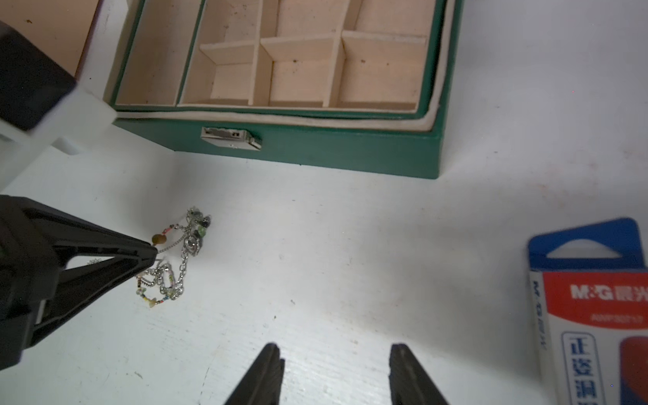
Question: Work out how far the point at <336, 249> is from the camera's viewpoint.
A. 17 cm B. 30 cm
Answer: A

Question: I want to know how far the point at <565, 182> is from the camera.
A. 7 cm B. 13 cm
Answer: B

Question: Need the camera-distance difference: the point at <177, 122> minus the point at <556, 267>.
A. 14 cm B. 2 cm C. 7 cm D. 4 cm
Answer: D

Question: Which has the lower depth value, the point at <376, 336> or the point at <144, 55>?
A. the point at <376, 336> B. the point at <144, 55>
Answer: A

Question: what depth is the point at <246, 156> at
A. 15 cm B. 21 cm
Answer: B

